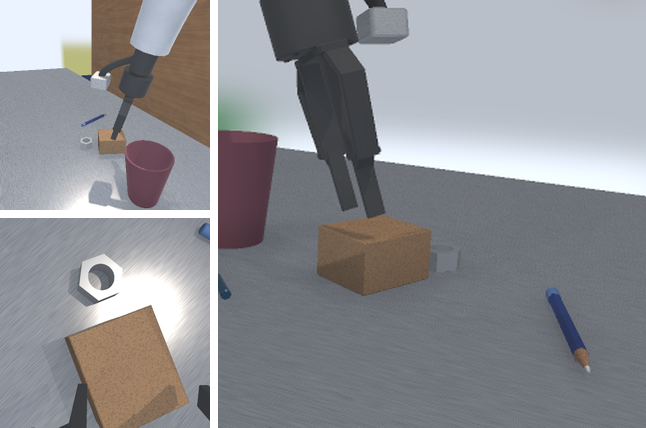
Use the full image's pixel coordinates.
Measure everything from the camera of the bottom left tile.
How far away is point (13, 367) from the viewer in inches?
6.85

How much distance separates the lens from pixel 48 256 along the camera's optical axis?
18.7 centimetres

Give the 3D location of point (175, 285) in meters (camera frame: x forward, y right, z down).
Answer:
(0.211, 0.062, -0.033)

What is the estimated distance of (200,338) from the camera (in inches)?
8.37

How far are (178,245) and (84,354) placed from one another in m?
0.139

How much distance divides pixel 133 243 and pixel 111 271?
0.138 ft

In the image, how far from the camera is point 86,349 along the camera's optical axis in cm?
14.6

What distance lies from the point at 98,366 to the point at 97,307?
61mm

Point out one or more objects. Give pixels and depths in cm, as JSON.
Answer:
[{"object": "box", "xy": [127, 370], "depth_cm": 15.1}, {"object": "nut", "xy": [103, 267], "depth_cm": 18.7}]

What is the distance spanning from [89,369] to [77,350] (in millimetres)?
14

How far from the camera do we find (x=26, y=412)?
0.173 metres

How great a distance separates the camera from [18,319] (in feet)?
0.583

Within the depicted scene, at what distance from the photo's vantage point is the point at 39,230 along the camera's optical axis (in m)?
0.187

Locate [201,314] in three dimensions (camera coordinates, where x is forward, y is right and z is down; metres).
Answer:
(0.215, 0.086, -0.008)

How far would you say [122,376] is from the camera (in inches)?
5.89
